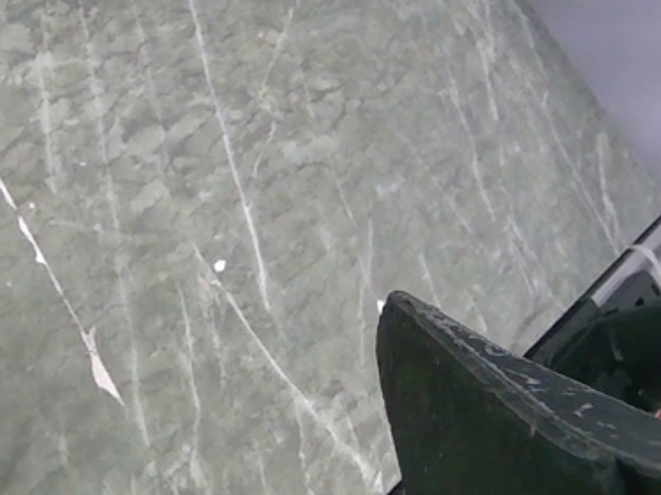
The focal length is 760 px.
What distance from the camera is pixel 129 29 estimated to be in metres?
0.395

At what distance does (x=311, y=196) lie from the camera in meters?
0.434

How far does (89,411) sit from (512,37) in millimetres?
543

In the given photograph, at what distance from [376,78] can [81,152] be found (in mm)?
250

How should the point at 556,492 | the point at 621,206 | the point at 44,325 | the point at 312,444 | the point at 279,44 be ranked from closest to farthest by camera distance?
the point at 556,492 → the point at 44,325 → the point at 312,444 → the point at 279,44 → the point at 621,206

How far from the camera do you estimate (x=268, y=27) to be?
0.476 meters

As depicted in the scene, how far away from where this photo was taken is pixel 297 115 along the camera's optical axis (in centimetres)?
45.7

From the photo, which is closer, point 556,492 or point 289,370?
point 556,492

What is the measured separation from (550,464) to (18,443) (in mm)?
234

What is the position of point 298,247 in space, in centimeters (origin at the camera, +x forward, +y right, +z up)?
(41.1, -1.8, 0.0)

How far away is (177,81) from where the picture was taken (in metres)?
0.402

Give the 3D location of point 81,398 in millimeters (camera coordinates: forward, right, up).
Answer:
(292, -98, -60)

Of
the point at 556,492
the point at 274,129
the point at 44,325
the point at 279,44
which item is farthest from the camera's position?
the point at 279,44

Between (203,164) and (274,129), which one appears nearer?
(203,164)

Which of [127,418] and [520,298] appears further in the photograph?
[520,298]

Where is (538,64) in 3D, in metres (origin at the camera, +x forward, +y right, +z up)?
(0.712, 0.180, 0.163)

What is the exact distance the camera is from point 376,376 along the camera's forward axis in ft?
1.339

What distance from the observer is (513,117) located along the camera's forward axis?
0.636 m

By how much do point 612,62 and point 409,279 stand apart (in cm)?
43.5

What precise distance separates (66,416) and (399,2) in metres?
0.433

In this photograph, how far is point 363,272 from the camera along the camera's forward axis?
0.437 metres

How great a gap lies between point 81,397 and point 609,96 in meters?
0.649

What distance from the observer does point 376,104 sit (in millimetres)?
516
